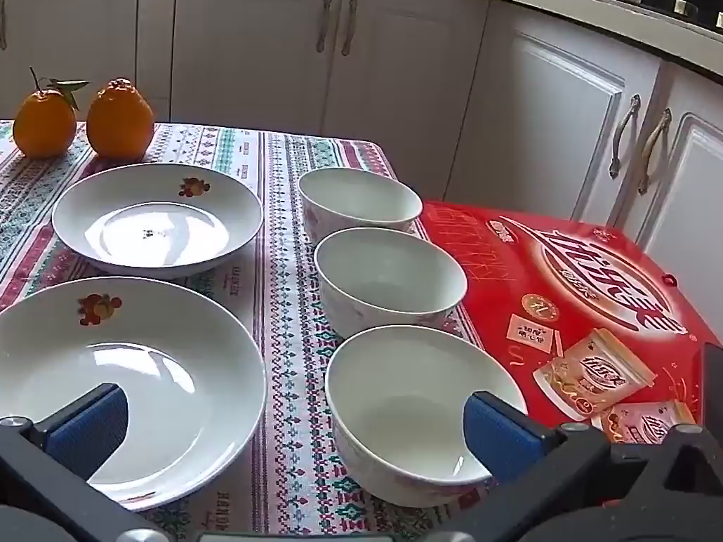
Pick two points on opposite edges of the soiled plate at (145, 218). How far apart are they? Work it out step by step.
Physical span ≈ 17.9 cm
Edge pixels: (52, 220), (262, 220)
Span in the image = 262 − 52 = 210 px
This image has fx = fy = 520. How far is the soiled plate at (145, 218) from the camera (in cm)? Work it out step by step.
Distance from the camera = focal length × physical span / span in the image = 520 × 17.9 / 210 = 44.3 cm
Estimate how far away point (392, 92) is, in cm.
124.5
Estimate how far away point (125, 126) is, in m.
0.545
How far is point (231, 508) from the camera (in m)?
0.248
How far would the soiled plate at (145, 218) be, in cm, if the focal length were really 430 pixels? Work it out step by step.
Distance from the camera = focal length × physical span / span in the image = 430 × 17.9 / 210 = 36.7 cm
